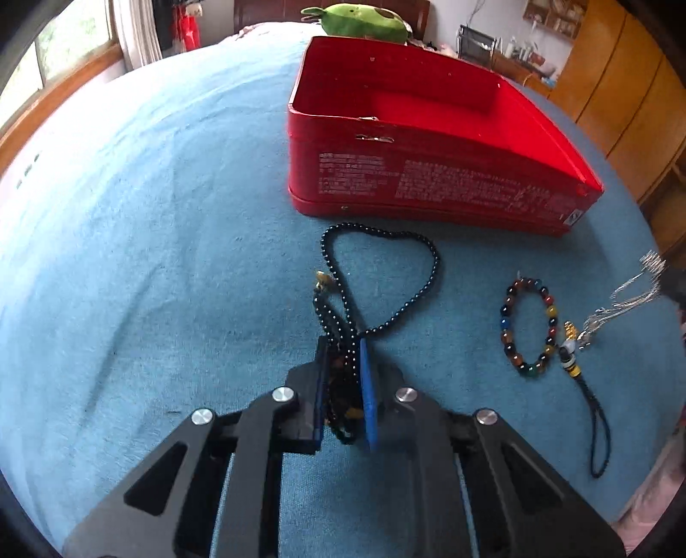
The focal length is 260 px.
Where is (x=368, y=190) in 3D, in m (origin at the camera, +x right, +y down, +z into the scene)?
(0.014, -0.052, 0.142)

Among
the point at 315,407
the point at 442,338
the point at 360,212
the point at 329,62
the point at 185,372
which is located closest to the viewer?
the point at 315,407

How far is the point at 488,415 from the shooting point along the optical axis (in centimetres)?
6.5

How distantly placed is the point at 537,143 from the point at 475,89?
11.9 centimetres

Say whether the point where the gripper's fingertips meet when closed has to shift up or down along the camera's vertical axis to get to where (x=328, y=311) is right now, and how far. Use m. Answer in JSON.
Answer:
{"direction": "up", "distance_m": 0.020}

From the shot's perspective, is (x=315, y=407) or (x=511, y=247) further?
(x=511, y=247)

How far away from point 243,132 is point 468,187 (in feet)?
0.614

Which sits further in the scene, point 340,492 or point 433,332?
point 433,332

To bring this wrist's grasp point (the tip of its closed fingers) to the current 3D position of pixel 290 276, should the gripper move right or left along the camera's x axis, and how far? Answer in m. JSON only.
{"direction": "left", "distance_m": 0.028}

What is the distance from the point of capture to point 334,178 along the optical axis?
0.437ft

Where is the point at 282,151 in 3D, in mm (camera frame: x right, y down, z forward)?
(-48, -102, 184)

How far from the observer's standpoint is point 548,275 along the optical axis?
16.4 cm

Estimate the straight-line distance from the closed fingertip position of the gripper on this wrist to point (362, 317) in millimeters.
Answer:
20

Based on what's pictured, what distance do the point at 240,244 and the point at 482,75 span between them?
0.354 metres

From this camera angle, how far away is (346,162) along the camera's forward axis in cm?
12.4

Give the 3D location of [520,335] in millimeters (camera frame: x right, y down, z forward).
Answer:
(113, 34, 139)

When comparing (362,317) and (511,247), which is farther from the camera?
(511,247)

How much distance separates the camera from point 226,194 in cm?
15.9

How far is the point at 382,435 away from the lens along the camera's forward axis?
6.7 centimetres

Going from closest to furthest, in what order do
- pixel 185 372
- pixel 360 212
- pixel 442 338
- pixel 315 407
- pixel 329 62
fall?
pixel 315 407 < pixel 185 372 < pixel 442 338 < pixel 360 212 < pixel 329 62

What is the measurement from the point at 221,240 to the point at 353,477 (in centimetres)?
14.6

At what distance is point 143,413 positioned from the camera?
9.6cm

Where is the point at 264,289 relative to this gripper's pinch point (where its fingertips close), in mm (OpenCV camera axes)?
(-41, -31, 3)

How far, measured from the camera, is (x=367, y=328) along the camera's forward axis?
0.432 ft

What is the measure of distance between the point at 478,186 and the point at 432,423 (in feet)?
0.440

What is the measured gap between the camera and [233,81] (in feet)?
0.833

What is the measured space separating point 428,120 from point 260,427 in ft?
0.993
